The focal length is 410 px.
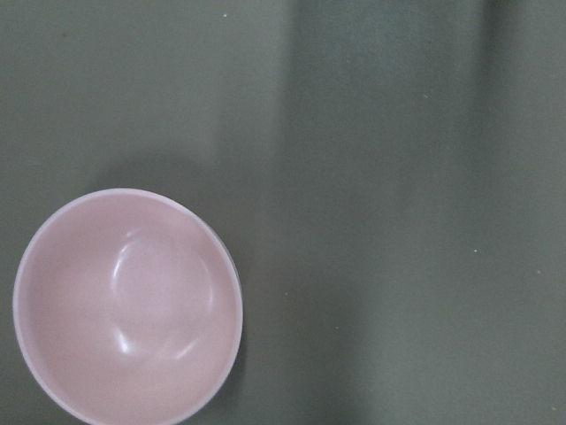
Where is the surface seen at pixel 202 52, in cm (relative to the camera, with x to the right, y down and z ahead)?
(-5.5, -10.6, 27.5)

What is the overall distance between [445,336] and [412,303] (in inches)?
1.12

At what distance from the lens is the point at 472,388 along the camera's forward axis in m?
0.255

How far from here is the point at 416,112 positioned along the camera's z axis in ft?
0.848

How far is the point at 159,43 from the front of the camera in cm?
27.8

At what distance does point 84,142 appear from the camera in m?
0.286

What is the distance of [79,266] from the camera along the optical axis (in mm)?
258

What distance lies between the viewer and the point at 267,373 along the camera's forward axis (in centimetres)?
27.0

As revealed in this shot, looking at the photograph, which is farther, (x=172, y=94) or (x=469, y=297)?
(x=172, y=94)

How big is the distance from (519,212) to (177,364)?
236 mm

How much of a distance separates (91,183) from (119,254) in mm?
56

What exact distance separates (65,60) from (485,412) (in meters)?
0.364

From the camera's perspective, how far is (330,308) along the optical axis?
0.869 ft

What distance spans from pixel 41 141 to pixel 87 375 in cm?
16.4

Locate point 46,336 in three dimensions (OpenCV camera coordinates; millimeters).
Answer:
(-140, 74, 240)

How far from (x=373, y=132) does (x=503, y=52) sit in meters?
0.092

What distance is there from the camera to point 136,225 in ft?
0.856

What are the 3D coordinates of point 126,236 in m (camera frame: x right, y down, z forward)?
(-0.103, 0.017, 0.267)

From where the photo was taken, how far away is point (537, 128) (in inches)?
9.84

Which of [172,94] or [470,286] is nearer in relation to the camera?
[470,286]
